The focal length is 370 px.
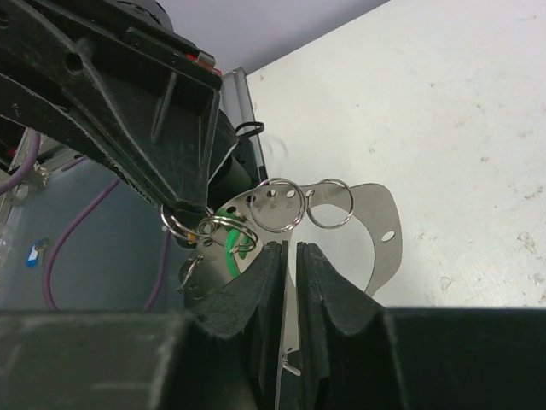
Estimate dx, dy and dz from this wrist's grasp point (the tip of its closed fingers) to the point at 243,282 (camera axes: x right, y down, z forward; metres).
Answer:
(-0.015, 0.003, -0.049)

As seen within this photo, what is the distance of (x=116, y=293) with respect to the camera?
1.687ft

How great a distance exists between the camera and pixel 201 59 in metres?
0.196

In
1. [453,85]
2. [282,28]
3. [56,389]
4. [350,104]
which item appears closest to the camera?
[56,389]

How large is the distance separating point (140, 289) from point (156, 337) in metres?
0.501

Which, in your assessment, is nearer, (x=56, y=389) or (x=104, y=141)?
(x=56, y=389)

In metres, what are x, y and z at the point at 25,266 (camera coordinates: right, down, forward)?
(-0.415, 0.102, 0.645)

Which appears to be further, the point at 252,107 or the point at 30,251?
the point at 30,251

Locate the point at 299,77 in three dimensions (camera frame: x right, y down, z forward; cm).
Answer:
(4.2, -20.5, 59.2)

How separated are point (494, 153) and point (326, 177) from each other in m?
0.188

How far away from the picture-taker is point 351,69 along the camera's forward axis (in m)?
0.544

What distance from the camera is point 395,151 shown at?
431 millimetres

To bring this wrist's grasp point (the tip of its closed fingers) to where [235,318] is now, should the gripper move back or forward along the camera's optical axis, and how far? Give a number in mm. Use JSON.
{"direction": "back", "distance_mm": 75}

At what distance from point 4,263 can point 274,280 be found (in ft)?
2.433

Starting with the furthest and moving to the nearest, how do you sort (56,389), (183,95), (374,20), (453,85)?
(374,20)
(453,85)
(183,95)
(56,389)

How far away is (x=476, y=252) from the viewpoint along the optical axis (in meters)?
0.330

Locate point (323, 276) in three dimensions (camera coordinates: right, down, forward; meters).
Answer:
(0.014, 0.020, 0.103)

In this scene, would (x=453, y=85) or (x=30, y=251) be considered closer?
(x=453, y=85)

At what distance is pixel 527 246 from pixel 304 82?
393 millimetres

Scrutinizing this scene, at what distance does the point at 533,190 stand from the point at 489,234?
0.201ft

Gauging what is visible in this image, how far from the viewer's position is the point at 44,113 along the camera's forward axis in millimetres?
170

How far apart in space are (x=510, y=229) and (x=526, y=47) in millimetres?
250

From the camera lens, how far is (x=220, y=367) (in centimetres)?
4.9

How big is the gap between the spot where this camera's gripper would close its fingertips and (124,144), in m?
0.079

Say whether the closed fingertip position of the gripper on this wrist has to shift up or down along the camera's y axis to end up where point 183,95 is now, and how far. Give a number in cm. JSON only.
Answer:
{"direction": "up", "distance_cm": 7.3}

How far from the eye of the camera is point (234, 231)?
0.513 feet

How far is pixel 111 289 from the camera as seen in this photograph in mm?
521
